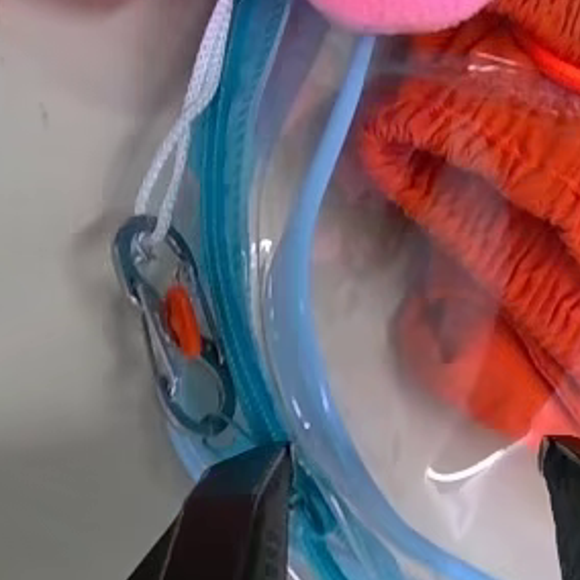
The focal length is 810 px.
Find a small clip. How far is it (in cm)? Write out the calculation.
Pixel: (156, 272)
Endpoints: (138, 217), (215, 433)
Apparent span = sqrt((215 - 138)^2 + (433 - 217)^2) = 229 px
Real span ≈ 3.4 cm
Depth = focal length * real span / apparent span = 810 * 3.4 / 229 = 12.0 cm
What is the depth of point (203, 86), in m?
0.111
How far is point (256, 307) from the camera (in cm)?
11.2
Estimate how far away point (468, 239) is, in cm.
12.9
